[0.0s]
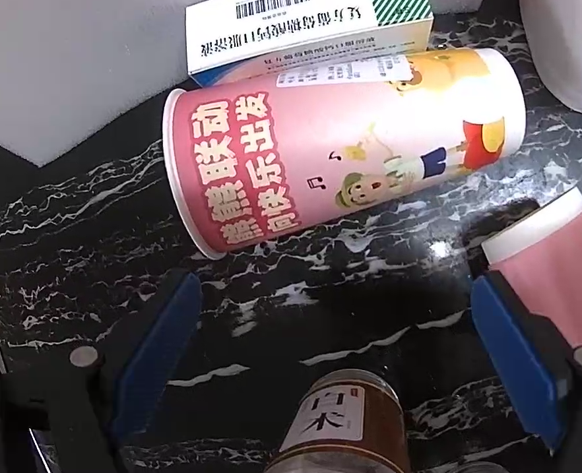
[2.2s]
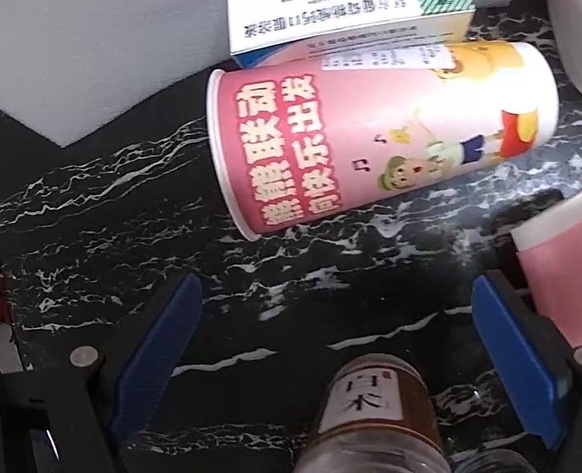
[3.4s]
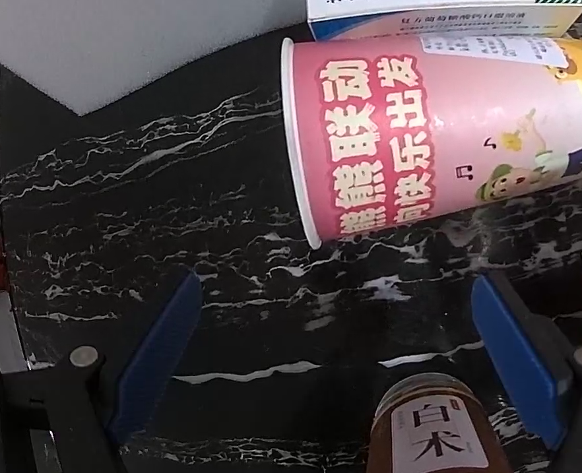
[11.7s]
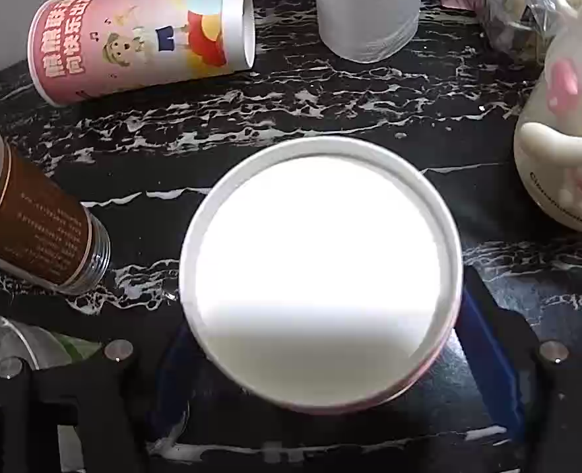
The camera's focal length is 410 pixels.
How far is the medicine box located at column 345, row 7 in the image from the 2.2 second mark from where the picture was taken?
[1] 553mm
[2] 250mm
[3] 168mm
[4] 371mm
[3]
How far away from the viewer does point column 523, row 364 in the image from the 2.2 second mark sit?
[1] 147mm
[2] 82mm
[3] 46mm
[2]
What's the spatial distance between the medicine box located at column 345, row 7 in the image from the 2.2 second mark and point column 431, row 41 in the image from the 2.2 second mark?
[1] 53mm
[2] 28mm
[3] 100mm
[1]
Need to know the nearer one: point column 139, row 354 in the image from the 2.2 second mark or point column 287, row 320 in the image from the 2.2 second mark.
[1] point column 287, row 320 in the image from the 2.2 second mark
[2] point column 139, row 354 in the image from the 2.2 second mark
[2]
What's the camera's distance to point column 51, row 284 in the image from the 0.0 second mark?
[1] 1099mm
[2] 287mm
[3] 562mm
[2]
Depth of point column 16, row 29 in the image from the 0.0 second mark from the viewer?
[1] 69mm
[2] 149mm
[2]
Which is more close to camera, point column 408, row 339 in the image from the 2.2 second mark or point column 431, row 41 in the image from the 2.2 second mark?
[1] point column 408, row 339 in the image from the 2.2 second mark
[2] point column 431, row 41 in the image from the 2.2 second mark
[2]
